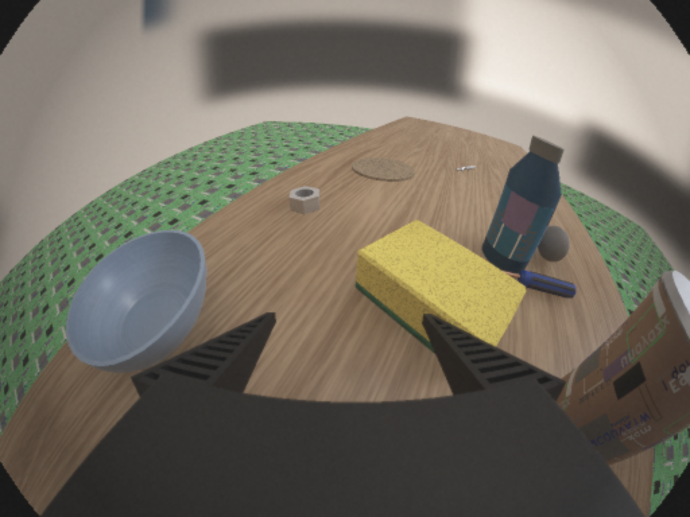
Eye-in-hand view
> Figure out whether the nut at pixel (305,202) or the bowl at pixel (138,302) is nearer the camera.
The bowl
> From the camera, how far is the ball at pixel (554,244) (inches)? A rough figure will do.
8 in
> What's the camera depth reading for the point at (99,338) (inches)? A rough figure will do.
4 in
